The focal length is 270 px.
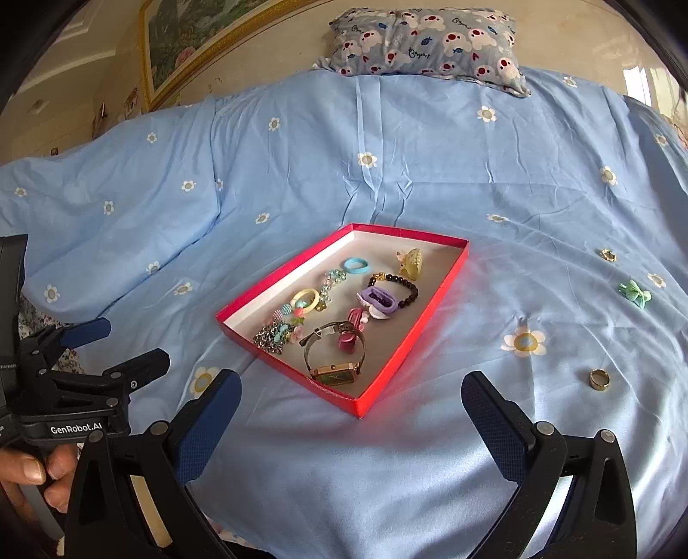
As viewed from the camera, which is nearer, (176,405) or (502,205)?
(176,405)

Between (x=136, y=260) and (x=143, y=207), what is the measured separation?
0.648ft

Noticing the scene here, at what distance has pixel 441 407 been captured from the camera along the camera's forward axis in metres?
0.172

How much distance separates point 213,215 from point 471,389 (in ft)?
2.932

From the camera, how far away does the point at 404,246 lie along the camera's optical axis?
0.413m

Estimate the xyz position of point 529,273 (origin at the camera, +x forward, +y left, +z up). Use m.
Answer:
(0.287, -0.236, 0.028)

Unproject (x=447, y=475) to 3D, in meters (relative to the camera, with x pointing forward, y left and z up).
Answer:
(0.125, -0.060, -0.110)

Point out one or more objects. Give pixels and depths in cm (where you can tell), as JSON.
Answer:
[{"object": "dark bead bracelet", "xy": [405, 283]}, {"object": "green clip", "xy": [634, 293]}, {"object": "gold watch", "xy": [336, 372], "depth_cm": 20.5}, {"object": "patterned pillow", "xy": [430, 43]}, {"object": "framed painting", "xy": [180, 38]}, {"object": "red tray", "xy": [285, 367], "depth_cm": 21.6}]

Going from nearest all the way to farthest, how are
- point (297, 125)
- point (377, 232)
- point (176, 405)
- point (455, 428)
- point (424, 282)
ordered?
point (455, 428) → point (176, 405) → point (424, 282) → point (377, 232) → point (297, 125)

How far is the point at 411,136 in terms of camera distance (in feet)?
1.766

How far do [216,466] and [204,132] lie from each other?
1045 mm

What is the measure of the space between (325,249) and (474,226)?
0.259 metres

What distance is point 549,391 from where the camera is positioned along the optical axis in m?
0.155

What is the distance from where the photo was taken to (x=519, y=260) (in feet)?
1.013

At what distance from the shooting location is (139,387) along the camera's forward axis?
112mm

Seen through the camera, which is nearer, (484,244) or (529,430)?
(529,430)

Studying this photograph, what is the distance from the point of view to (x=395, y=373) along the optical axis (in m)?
0.215

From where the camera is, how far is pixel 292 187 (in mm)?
663
